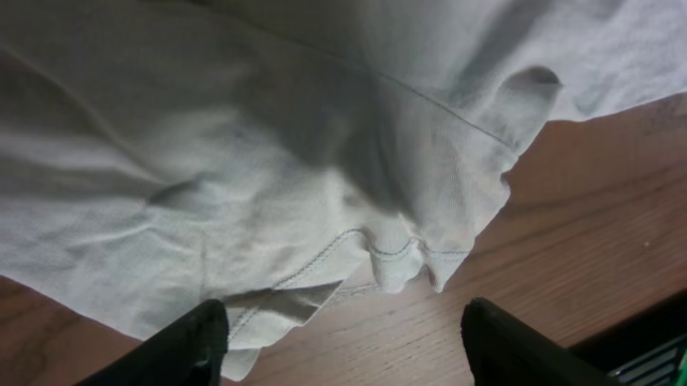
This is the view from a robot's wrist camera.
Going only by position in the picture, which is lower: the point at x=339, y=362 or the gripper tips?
The point at x=339, y=362 is lower in the picture.
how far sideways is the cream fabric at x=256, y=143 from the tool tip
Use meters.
About 0.03 m to the left.
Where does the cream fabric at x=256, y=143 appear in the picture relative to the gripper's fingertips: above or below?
In the picture, the cream fabric at x=256, y=143 is above the gripper's fingertips.
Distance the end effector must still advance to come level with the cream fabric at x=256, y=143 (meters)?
Roughly 0.04 m.
